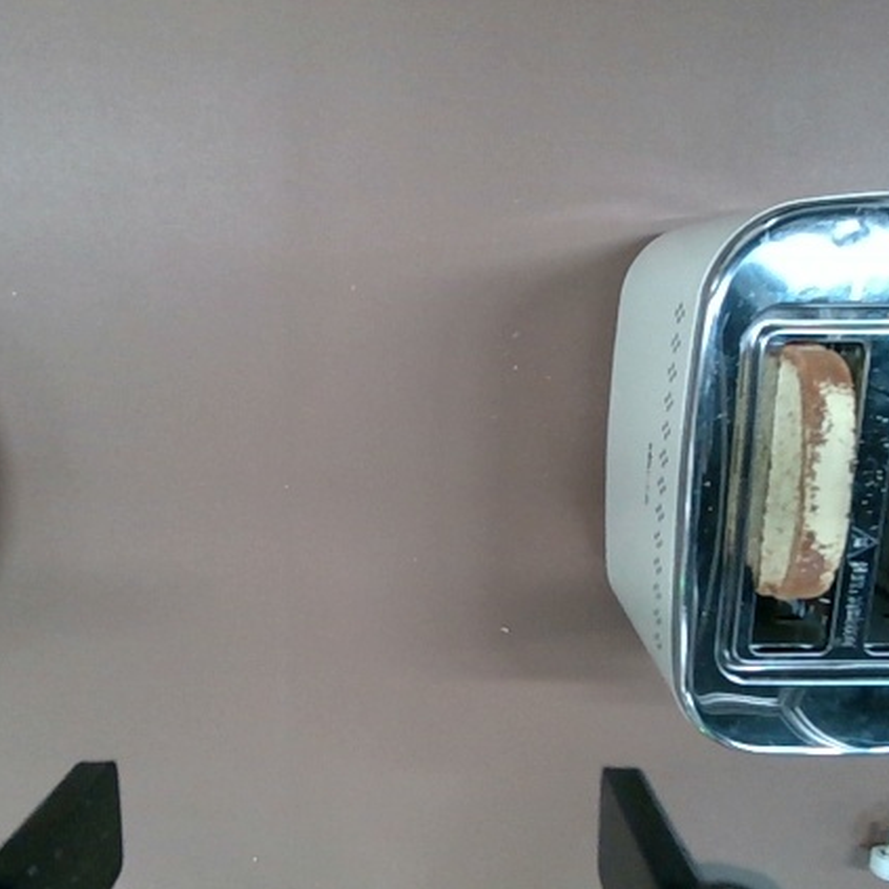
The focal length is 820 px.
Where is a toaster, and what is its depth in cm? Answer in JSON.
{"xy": [658, 465], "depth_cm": 38.8}
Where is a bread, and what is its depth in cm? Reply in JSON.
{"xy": [805, 471], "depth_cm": 33.7}
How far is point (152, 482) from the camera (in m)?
0.532
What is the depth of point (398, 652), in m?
0.556
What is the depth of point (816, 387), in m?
0.330
